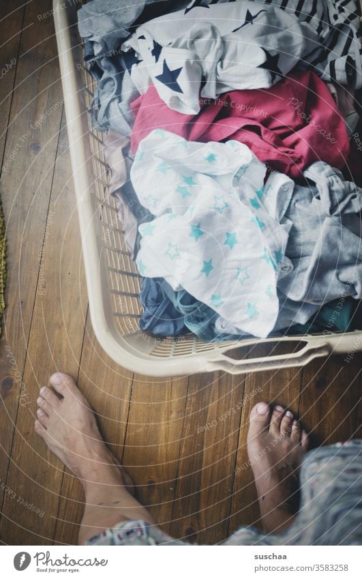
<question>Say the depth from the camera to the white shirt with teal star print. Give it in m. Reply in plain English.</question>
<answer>Its depth is about 0.889 metres.</answer>
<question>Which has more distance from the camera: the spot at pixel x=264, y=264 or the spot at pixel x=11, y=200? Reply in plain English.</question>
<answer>The spot at pixel x=11, y=200, it's more distant.</answer>
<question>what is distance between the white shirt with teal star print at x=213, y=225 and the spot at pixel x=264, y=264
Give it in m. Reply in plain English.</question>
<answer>~0.096 metres</answer>
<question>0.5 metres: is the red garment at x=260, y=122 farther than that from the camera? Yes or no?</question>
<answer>Yes</answer>
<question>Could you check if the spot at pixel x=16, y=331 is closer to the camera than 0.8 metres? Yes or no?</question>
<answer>No</answer>
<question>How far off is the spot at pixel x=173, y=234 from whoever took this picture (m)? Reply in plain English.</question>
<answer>Looks like 0.891 metres.</answer>
